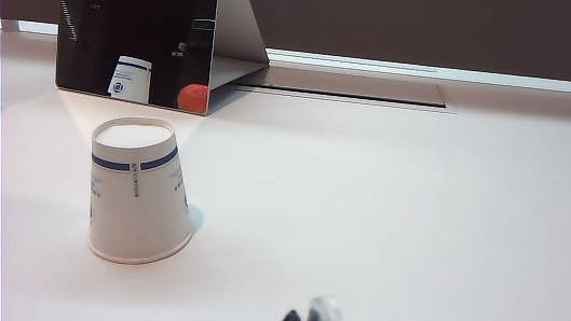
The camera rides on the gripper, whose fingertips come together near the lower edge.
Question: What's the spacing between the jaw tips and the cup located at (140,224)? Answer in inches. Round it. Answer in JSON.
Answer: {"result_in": 11}

